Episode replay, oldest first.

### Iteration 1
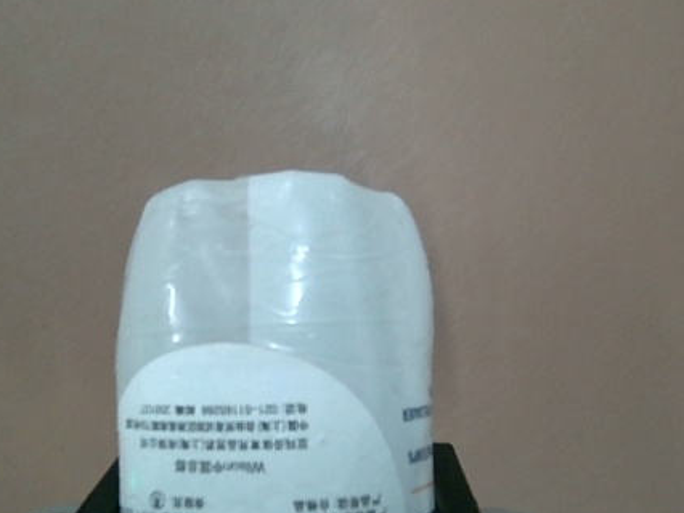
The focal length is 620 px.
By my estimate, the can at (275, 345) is 11.1cm from the camera.
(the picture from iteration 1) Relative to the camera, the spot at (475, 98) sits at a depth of 20.9cm.

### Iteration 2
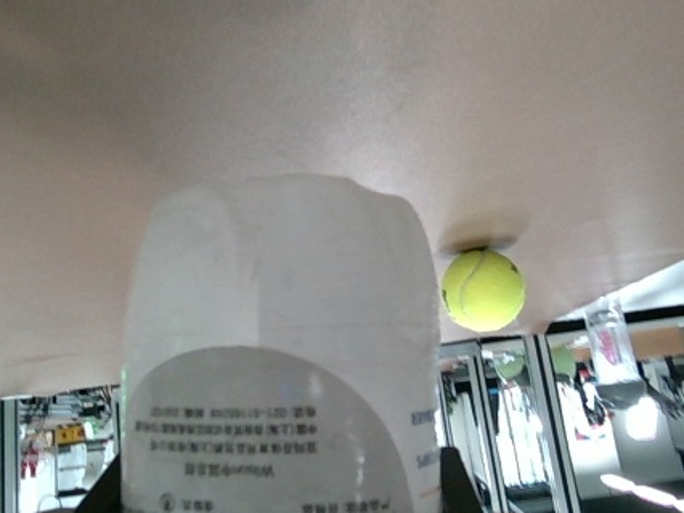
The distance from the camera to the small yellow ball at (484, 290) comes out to 49.2cm.
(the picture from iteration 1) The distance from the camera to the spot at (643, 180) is 20.7cm.
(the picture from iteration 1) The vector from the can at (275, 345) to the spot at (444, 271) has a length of 10.0cm.
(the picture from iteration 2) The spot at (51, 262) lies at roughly 39.5cm from the camera.
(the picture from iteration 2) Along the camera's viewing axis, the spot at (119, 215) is 32.9cm out.
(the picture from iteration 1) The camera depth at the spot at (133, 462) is 11.4cm.
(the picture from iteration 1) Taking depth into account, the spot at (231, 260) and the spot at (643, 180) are 15.3cm apart.
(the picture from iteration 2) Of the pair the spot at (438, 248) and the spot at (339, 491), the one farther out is the spot at (438, 248).
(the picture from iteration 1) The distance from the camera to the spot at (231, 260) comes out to 11.5cm.
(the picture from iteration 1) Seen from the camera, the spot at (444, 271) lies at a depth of 20.0cm.
